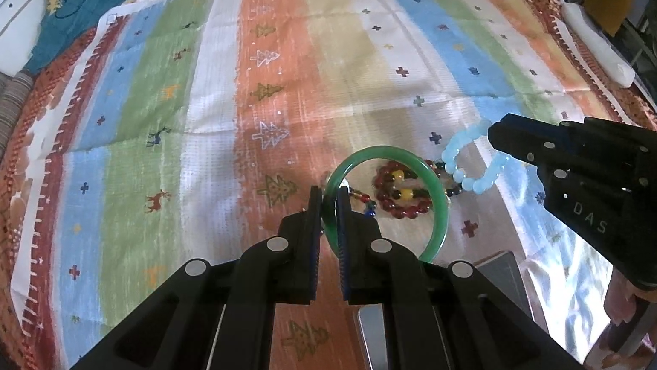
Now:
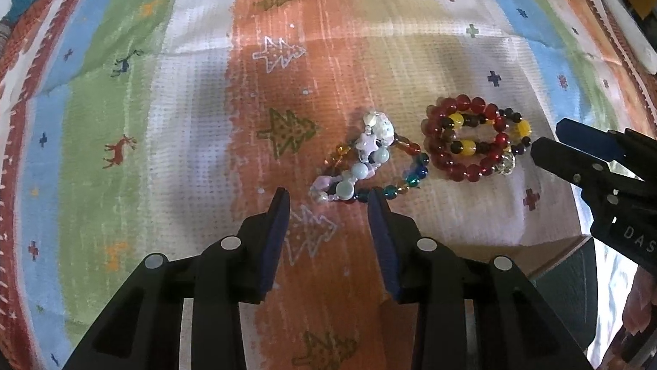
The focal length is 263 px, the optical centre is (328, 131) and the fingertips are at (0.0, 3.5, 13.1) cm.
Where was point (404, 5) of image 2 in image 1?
[363, 88]
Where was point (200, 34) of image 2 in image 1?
[213, 119]
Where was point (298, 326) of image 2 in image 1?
[285, 316]
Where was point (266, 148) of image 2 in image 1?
[263, 201]
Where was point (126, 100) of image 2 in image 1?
[160, 166]
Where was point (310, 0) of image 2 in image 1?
[292, 90]
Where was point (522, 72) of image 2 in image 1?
[464, 127]
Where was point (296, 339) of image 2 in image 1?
[283, 324]
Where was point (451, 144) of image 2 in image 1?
[392, 193]
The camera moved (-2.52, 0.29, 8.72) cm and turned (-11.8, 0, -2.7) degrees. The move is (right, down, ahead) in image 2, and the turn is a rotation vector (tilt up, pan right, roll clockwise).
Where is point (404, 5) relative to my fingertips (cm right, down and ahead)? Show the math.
Same point in image 1: (363, 88)
Lens distortion: too large to triangulate
Estimated depth ≈ 23.1 cm
Right of the camera ≈ 7.5 cm
Down from the camera ≈ -12.5 cm
Offset = (right, down, depth) − fingertips = (7.5, -12.5, 23.1) − (0.0, 3.5, 13.1) = (7.5, -16.0, 10.0) cm
Is that point where the fingertips would close? no
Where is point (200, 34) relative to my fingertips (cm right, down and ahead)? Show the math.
Same point in image 1: (213, 119)
Lens distortion: too large to triangulate
Estimated depth ≈ 19.9 cm
Right of the camera ≈ -11.2 cm
Down from the camera ≈ -8.5 cm
Offset = (right, down, depth) − fingertips = (-11.2, -8.5, 19.9) − (0.0, 3.5, 13.1) = (-11.2, -12.0, 6.8) cm
Is that point where the fingertips would close? no
